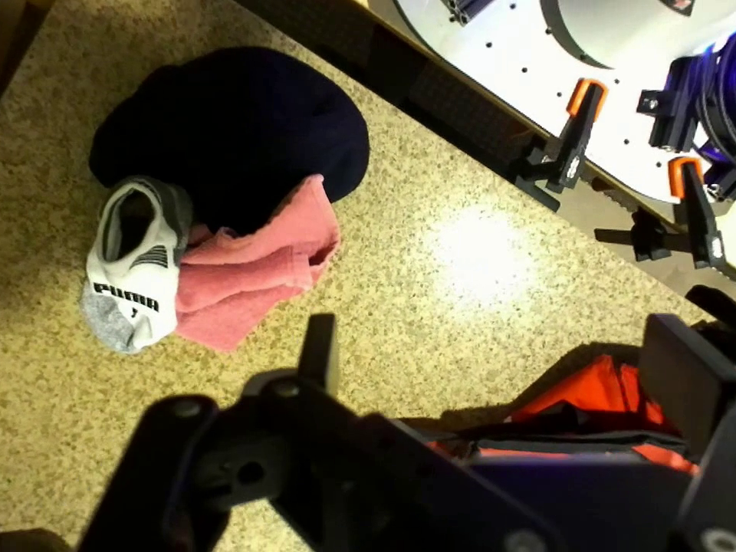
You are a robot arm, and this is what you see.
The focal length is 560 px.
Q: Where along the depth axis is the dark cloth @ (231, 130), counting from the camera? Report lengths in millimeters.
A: 421
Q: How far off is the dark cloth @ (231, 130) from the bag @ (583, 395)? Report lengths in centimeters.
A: 38.3
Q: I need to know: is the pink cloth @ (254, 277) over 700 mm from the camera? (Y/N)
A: N
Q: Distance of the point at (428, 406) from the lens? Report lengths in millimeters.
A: 548
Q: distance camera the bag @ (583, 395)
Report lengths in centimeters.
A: 51.3
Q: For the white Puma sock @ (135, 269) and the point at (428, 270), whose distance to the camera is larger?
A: point at (428, 270)
